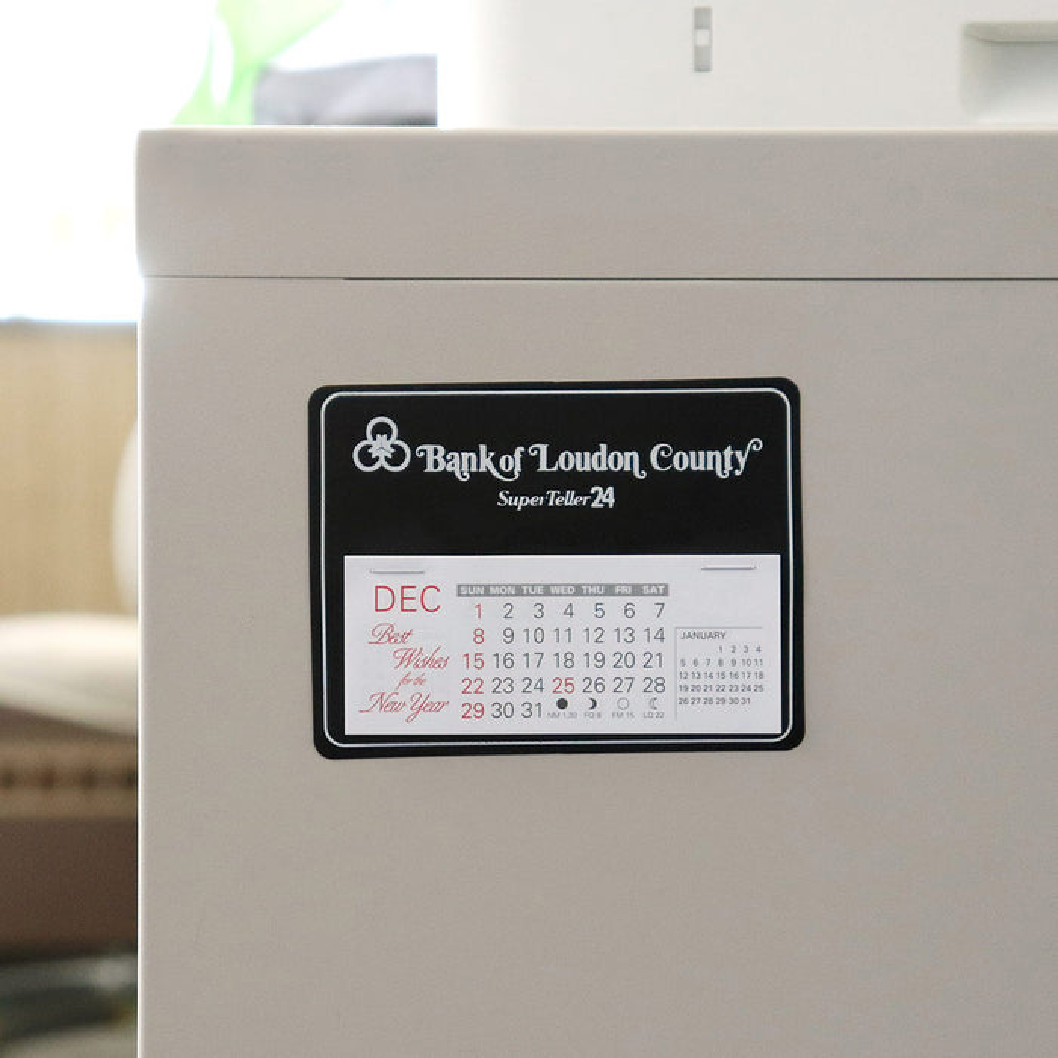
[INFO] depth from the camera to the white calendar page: 14.7 inches
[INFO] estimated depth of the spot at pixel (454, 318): 14.7 inches
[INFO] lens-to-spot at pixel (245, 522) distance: 14.7 inches
